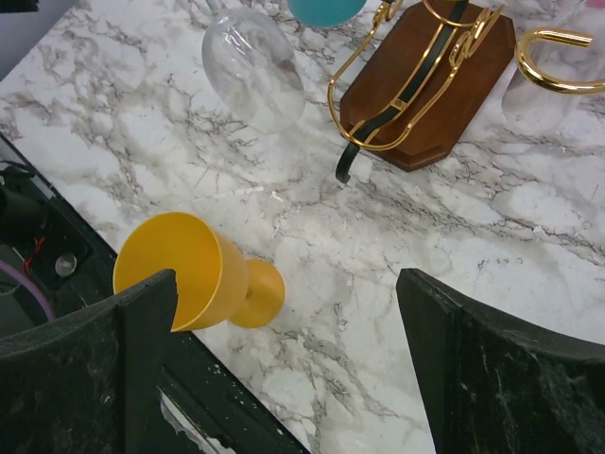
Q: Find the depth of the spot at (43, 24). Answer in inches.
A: Roughly 23 inches.
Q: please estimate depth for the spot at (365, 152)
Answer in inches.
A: Maybe 17 inches.
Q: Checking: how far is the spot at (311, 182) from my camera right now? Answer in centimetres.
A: That's 43 centimetres.
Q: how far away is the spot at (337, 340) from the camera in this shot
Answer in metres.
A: It's roughly 0.38 metres from the lens.
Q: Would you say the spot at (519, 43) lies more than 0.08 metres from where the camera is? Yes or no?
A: yes
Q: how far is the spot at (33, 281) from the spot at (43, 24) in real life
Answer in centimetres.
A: ~42 centimetres
